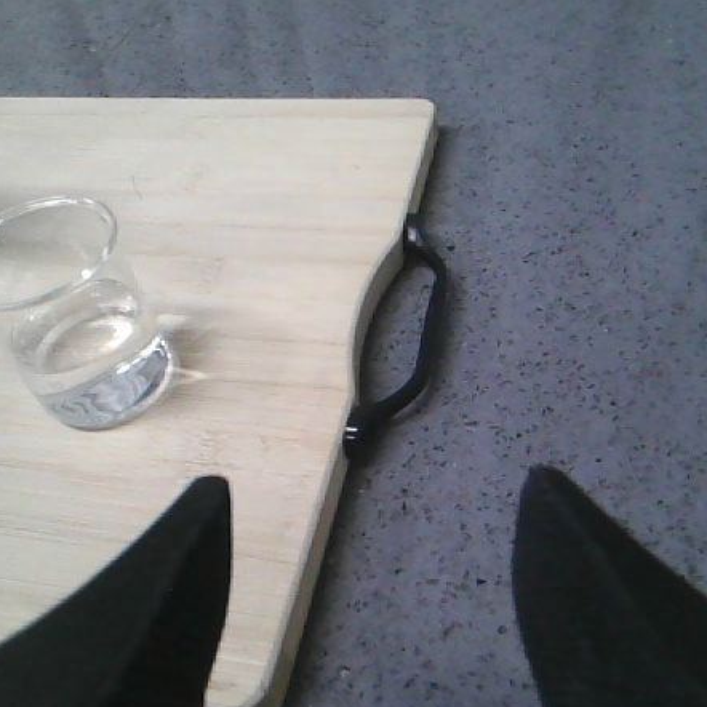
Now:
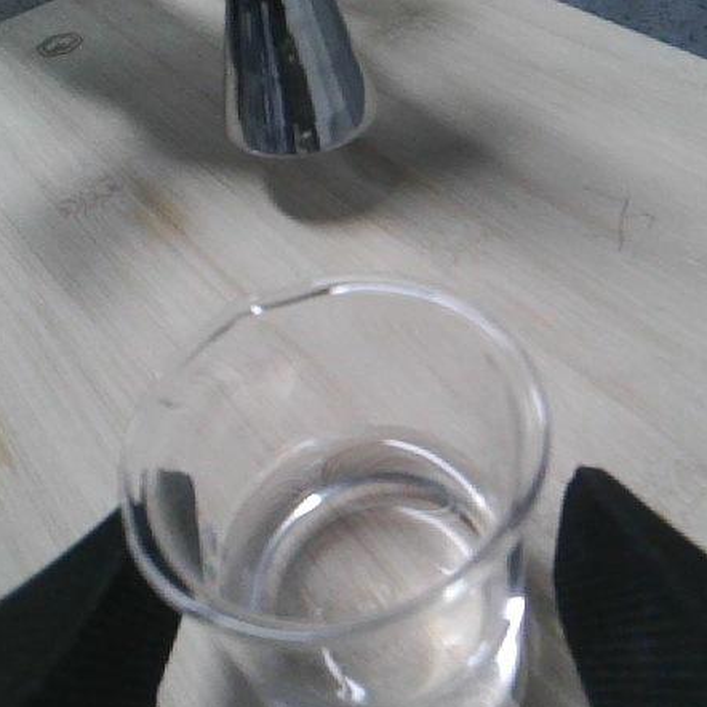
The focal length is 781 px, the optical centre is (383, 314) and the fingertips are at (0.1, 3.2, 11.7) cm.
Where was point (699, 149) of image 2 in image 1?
[158, 140]
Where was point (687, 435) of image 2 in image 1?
[203, 252]
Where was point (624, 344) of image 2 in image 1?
[162, 235]
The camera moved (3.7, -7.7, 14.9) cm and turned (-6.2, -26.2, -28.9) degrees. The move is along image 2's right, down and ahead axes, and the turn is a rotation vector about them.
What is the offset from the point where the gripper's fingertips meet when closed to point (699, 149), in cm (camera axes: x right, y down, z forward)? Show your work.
In image 1: (158, 140)
Lens distortion: small
Corrected for the turn = (158, 140) rotated by (6.2, 26.2, 28.9) degrees = (645, 50)
Parallax in y = 50 - 149 = -99 px
Pixels from centre = 50 - 314 = -264 px
Depth = (focal length · move down - pixels from centre · move ahead) / parallax = (781 · (-7.7) - (-264) · 14.9) / (-99) = (-6013.7 - (-3933.6)) / (-99) = -2080.1 / (-99) = 21.0 cm
Right of the camera = (x - centre x) · depth / focal length = (699 - 383) · 21.0 / 781 = 8.5 cm
Down from the camera = (y - centre y) · depth / focal length = (149 - 314) · 21.0 / 781 = -4.4 cm
From the fingertips = (right, down, depth) - fingertips = (8.5, -4.4, 21.0) - (0.1, 3.2, 11.7) = (8.4, -7.6, 9.3) cm
Would closing now pinch that exact spot? no
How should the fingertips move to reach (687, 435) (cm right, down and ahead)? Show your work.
In image 1: (203, 252)
Lens distortion: small
Corrected for the turn = (203, 252) rotated by (6.2, 26.2, 28.9) degrees = (628, 176)
Parallax in y = 176 - 435 = -259 px
Pixels from centre = 176 - 314 = -138 px
Depth = (focal length · move down - pixels from centre · move ahead) / parallax = (781 · (-7.7) - (-138) · 14.9) / (-259) = (-6013.7 - (-2056.2)) / (-259) = -3957.5 / (-259) = 15.3 cm
Right of the camera = (x - centre x) · depth / focal length = (687 - 383) · 15.3 / 781 = 6.0 cm
Down from the camera = (y - centre y) · depth / focal length = (435 - 314) · 15.3 / 781 = 2.4 cm
From the fingertips = (right, down, depth) - fingertips = (6.0, 2.4, 15.3) - (0.1, 3.2, 11.7) = (5.9, -0.8, 3.6) cm
Would closing now pinch that exact spot? no
